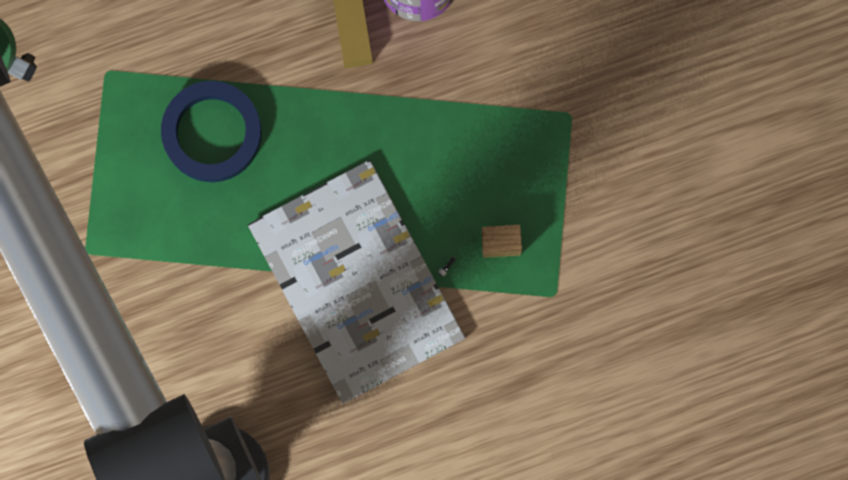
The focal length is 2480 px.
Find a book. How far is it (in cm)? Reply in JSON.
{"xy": [356, 281], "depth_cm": 268.8}
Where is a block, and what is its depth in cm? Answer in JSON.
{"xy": [501, 241], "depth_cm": 266.7}
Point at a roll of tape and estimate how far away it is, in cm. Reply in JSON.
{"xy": [195, 97], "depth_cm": 270.4}
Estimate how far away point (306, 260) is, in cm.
269.1
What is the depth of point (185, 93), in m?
2.705
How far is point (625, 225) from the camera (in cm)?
271.3
